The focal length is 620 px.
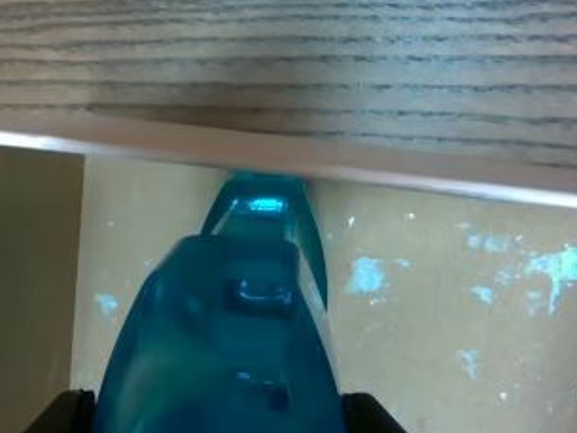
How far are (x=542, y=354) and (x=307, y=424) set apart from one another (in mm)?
161

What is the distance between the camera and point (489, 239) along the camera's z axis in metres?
0.210

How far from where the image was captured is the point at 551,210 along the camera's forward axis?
0.682ft

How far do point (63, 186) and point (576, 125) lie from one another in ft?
0.539

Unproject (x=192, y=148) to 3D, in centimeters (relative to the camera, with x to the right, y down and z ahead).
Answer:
(-1.8, -1.2, 10.9)

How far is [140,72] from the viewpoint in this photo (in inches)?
8.06

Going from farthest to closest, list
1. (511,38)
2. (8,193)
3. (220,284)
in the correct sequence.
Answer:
(511,38) → (8,193) → (220,284)

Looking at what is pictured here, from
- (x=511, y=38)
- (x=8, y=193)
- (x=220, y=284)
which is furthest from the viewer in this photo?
(x=511, y=38)

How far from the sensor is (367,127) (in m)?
0.207

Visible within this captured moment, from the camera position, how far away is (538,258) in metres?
0.211

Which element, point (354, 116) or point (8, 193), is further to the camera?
point (354, 116)

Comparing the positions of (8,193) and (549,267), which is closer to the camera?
(8,193)

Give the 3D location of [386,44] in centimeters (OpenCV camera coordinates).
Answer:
(3.1, -5.6, 20.2)

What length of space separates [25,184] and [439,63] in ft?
0.437

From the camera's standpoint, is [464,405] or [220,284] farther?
[464,405]

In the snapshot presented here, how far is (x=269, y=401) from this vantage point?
3.04 inches

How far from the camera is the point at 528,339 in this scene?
0.708 feet

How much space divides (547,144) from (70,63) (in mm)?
160

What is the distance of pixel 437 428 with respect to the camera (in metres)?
0.222

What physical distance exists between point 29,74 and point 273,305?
160mm

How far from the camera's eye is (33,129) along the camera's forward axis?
111 millimetres

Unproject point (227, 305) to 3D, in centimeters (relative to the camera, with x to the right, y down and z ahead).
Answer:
(-0.9, 1.2, 8.5)

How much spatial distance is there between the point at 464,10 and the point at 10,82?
0.154 meters
